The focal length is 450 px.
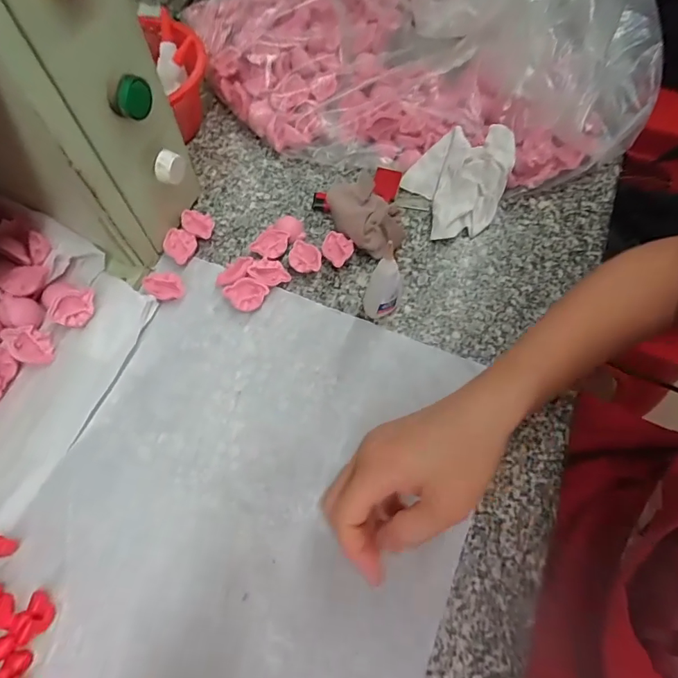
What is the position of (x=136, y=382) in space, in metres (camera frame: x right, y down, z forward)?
(-0.165, 0.035, 0.372)

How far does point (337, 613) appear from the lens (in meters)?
0.305

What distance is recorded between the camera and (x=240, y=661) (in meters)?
0.292

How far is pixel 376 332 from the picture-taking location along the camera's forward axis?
1.302 feet

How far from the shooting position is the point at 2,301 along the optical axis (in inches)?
13.93

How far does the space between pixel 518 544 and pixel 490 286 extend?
21.7 cm

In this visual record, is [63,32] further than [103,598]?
No

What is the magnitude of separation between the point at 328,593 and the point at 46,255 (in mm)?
339

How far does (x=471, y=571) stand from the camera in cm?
31.8

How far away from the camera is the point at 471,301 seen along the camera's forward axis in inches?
16.23

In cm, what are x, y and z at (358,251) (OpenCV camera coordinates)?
(1.8, -8.2, 43.0)

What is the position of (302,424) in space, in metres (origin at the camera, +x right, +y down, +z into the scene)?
(-0.029, 0.068, 0.360)

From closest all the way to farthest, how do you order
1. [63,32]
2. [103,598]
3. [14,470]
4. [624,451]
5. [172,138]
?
[63,32] < [103,598] < [14,470] < [172,138] < [624,451]

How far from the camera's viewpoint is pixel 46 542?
322 millimetres

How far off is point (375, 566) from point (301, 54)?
487mm

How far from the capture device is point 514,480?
13.57 inches

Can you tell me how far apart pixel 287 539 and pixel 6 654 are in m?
0.188

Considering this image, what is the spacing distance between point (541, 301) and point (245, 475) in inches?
11.73

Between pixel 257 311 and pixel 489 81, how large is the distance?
13.66 inches

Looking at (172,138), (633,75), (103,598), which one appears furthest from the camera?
(633,75)

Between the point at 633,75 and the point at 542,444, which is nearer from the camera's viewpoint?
the point at 542,444

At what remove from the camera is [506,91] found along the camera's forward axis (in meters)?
0.481

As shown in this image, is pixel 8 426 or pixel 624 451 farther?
pixel 624 451
